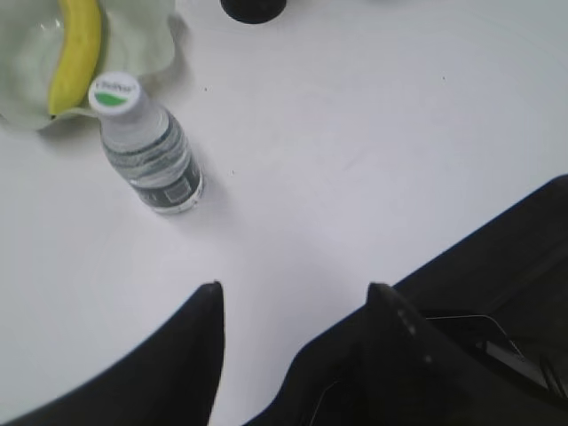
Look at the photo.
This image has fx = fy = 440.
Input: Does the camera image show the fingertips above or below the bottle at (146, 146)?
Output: Below
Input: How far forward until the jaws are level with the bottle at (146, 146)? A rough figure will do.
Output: 8 in
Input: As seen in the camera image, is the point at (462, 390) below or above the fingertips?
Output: Below
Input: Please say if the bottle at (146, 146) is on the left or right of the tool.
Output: Left
